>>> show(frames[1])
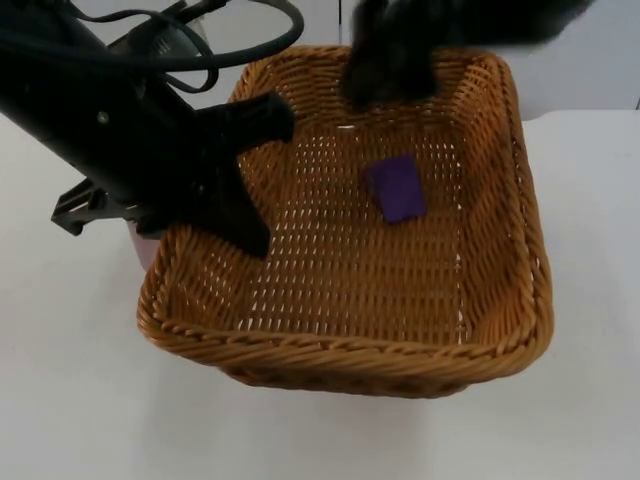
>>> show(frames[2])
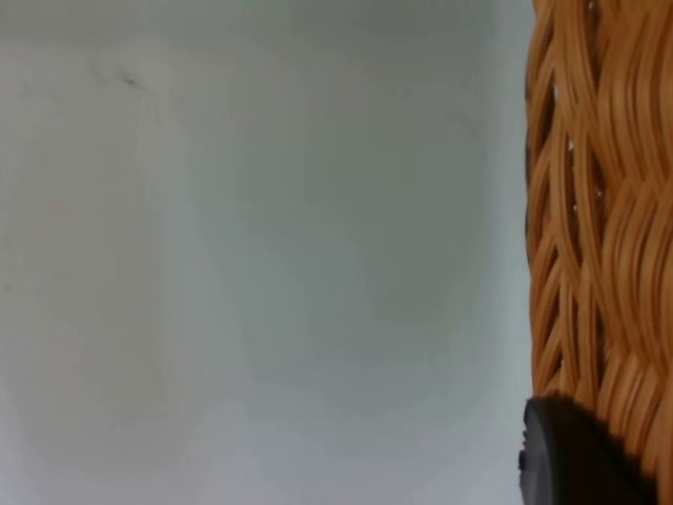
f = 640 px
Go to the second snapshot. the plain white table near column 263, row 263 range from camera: 10.3 inches.
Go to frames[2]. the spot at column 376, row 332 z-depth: 11.5 inches.
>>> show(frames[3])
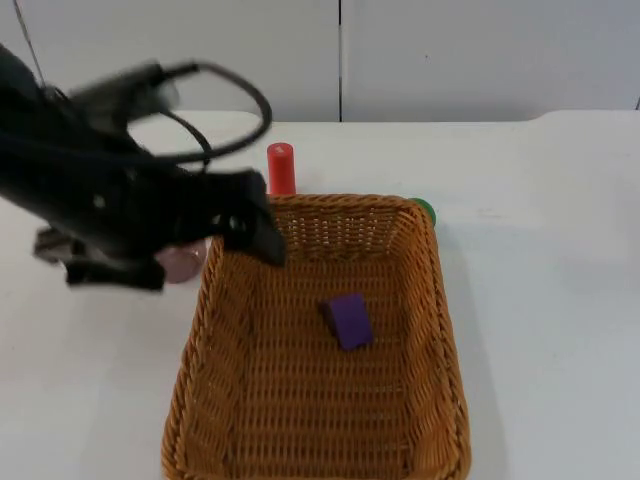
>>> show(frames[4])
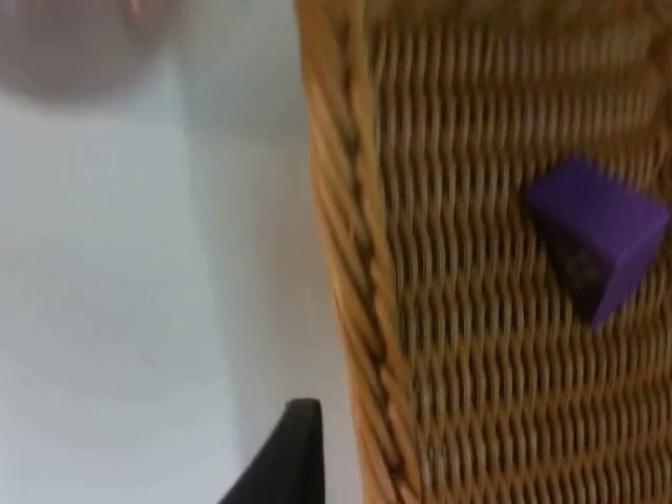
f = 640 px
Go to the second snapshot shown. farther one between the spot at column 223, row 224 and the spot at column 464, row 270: The spot at column 464, row 270.
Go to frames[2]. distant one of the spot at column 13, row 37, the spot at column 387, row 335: The spot at column 387, row 335.
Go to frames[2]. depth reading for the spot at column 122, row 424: 9.5 inches.
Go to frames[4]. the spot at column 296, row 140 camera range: 9.5 inches.
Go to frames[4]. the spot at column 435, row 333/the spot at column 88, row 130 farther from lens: The spot at column 435, row 333.
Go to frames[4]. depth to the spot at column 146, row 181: 8.7 inches.
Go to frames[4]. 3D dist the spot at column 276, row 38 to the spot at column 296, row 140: 1.6 inches.
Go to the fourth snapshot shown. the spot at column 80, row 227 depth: 8.4 inches.
